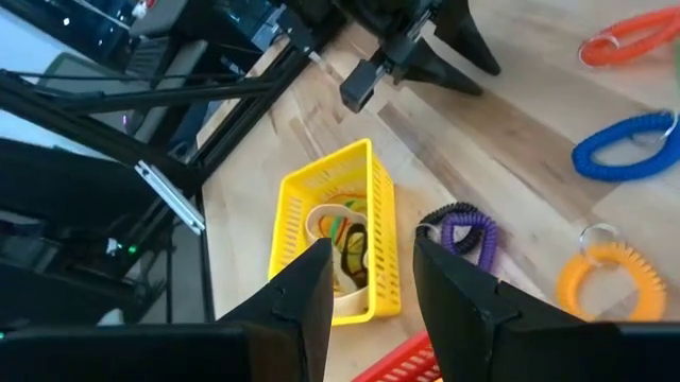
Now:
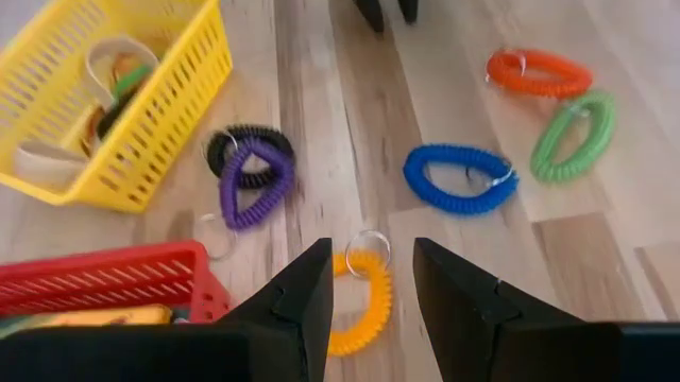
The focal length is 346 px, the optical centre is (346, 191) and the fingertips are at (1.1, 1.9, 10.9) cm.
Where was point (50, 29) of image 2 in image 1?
[283, 225]
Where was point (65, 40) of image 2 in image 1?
[292, 227]
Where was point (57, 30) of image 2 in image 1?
[286, 223]
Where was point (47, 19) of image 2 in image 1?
[280, 220]
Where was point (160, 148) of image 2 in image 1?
[389, 258]
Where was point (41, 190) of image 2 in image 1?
[354, 316]
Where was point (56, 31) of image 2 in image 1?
[286, 224]
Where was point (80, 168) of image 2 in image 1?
[360, 293]
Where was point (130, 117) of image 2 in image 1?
[371, 245]
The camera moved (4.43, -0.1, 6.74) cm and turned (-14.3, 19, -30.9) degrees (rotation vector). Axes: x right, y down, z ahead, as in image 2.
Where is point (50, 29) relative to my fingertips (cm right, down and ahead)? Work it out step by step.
Same point in image 1: (283, 225)
Lens distortion: small
Corrected for the turn = (283, 225) rotated by (14.3, -19, 30.9) degrees = (169, 63)
Parallax in x = 169 - 50 = 119 px
Pixels from centre = 169 - 346 = -177 px
Depth = (focal length * move right - pixels from centre * move ahead) / parallax = (346 * 4.43 - (-177) * 6.74) / 119 = (1532.78 - (-1192.98)) / 119 = 2725.76 / 119 = 22.9 cm
Right of the camera ≈ -19.9 cm
Down from the camera ≈ -10.9 cm
From the fingertips = (right, down, depth) - fingertips = (-19.9, -10.9, 22.9) - (1.1, 1.9, 10.9) = (-21.0, -12.8, 12.0) cm
Would closing now pinch that exact spot? no
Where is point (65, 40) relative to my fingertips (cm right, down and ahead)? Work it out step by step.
Same point in image 1: (292, 227)
Lens distortion: small
Corrected for the turn = (292, 227) rotated by (14.3, -19, 30.9) degrees = (178, 71)
Parallax in x = 178 - 65 = 113 px
Pixels from centre = 178 - 346 = -168 px
Depth = (focal length * move right - pixels from centre * move ahead) / parallax = (346 * 4.43 - (-168) * 6.74) / 113 = (1532.78 - (-1132.32)) / 113 = 2665.1 / 113 = 23.6 cm
Right of the camera ≈ -19.5 cm
Down from the camera ≈ -10.4 cm
From the fingertips = (right, down, depth) - fingertips = (-19.5, -10.4, 23.6) - (1.1, 1.9, 10.9) = (-20.6, -12.3, 12.7) cm
Would closing now pinch that exact spot? no
